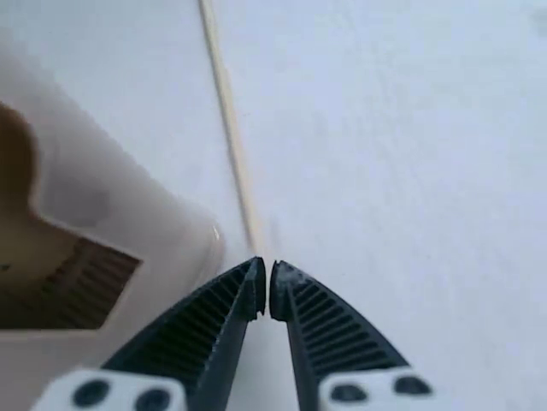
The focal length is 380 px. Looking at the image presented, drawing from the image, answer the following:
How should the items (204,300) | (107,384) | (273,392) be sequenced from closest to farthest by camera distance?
(107,384) → (204,300) → (273,392)

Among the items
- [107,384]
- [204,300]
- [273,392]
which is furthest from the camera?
[273,392]

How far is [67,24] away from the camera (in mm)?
236

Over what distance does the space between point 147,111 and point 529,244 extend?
194 millimetres

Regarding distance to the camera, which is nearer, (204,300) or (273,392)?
(204,300)

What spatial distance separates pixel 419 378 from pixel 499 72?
16.8 centimetres

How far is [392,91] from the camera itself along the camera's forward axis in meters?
0.19

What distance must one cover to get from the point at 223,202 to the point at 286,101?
62 mm

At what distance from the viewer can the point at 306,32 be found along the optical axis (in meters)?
0.21

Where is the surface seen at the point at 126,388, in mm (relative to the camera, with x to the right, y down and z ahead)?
(-30, 35, 75)

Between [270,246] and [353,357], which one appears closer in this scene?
[353,357]

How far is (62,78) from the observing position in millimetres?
222

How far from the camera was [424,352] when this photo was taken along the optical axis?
154 mm

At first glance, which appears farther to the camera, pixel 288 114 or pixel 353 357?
pixel 288 114

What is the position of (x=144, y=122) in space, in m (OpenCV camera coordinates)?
(-0.073, -0.045, 0.206)

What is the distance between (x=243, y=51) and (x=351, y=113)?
7.1 cm

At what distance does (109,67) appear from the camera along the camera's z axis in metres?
0.22

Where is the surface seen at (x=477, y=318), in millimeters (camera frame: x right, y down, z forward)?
(79, 45, 156)

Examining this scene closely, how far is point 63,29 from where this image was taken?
23.5 cm

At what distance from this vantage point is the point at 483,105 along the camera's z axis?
184 millimetres

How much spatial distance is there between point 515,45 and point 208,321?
19.8 centimetres

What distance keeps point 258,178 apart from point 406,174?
0.07 meters

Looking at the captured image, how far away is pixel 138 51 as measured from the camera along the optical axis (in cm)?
22.1
